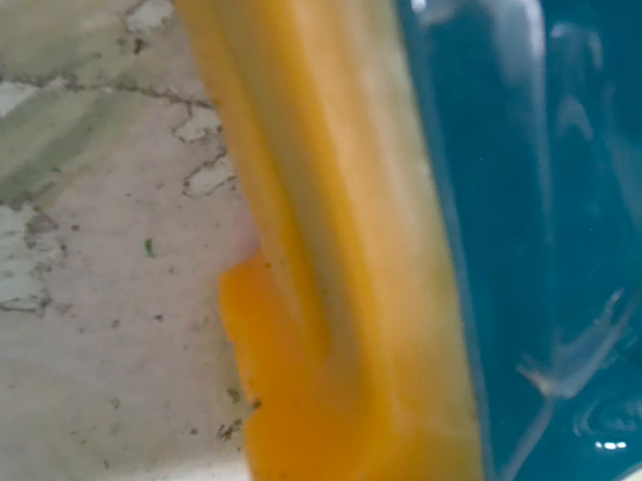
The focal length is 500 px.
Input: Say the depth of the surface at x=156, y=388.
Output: ~117 millimeters.
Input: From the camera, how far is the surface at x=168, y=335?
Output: ~114 millimeters.
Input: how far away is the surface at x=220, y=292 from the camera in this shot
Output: ~112 millimeters.
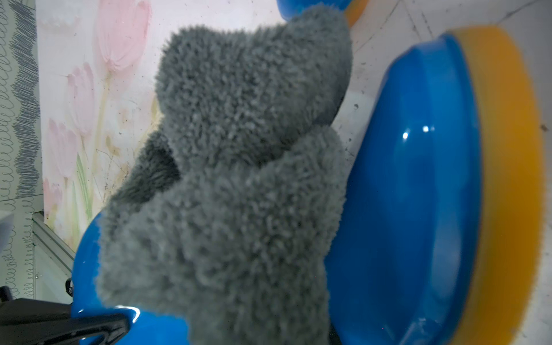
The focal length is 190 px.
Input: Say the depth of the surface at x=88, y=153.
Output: ~301 millimeters.
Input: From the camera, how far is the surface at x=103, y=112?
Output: ~276 millimeters.
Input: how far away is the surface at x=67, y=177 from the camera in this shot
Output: ~334 millimeters.
